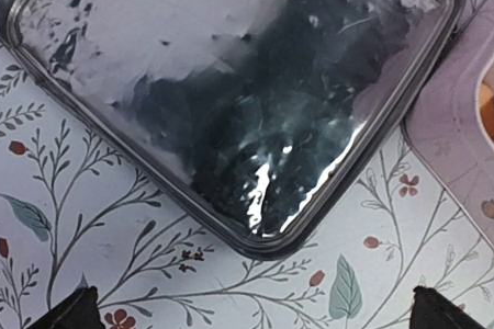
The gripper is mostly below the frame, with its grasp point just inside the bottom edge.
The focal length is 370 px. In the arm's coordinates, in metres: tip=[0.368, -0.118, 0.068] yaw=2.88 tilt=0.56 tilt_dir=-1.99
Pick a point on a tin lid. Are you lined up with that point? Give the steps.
Tin lid: at (244, 22)
Spot straight below the gripper: (243, 261)
Error right in the picture ≈ 0.001 m
Error up in the picture ≈ 0.106 m
Picture right, in the arm's axes = (cos(yaw), sin(yaw)) = (cos(2.88), sin(2.88)) = (-0.966, 0.259)
Picture up, in the arm's axes = (-sin(yaw), cos(yaw)) = (-0.259, -0.966)
Move = error right × picture right + error up × picture up = 0.001 × (-0.966, 0.259) + 0.106 × (-0.259, -0.966) = (-0.028, -0.102) m
Target = tip + move = (0.368, -0.118) + (-0.028, -0.102) = (0.340, -0.220) m
Distance to move = √((-0.028)² + (-0.102)²) = 0.106 m
Lined up (within 0.02 m)? 0.106 ≥ 0.02, so no
